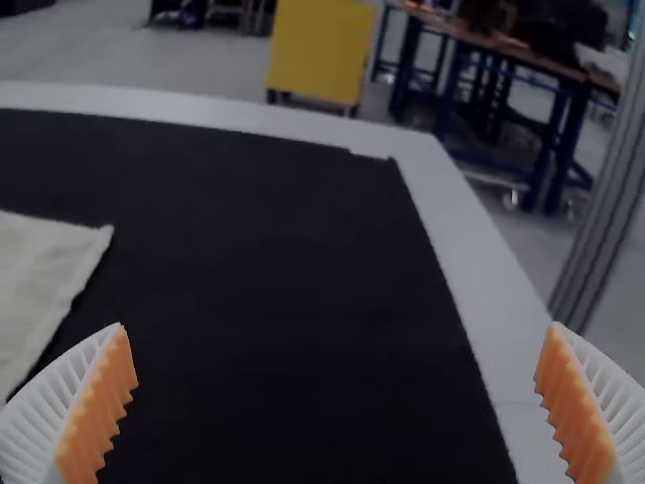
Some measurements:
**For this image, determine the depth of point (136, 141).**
796 millimeters

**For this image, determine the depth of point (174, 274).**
498 millimeters

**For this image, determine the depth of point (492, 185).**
3493 millimeters

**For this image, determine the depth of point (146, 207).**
607 millimeters

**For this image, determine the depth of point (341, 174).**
836 millimeters

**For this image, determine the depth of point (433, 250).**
665 millimeters

